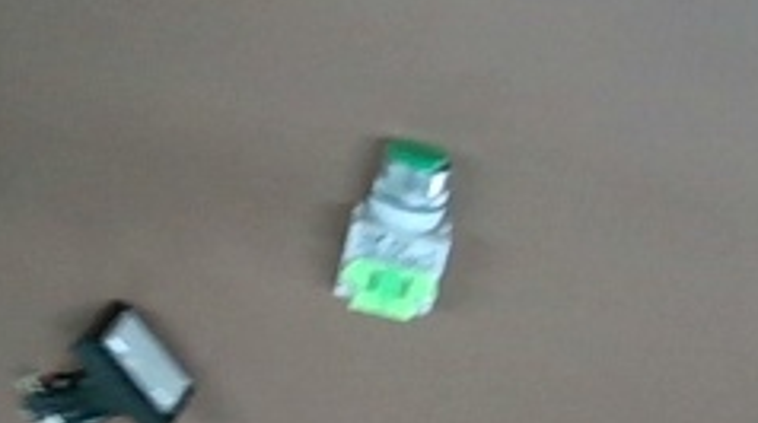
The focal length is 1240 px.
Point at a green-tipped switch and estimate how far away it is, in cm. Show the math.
Location: (399, 230)
Opposite edges: (379, 317), (422, 144)
Apparent span = √((422 − 379)² + (317 − 144)²) = 178 px
Actual span ≈ 6.9 cm
Depth = focal length × actual span / apparent span = 1240 × 6.9 / 178 = 48.1 cm
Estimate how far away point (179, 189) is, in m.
0.486
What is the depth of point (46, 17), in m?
0.460
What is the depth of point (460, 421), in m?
0.526
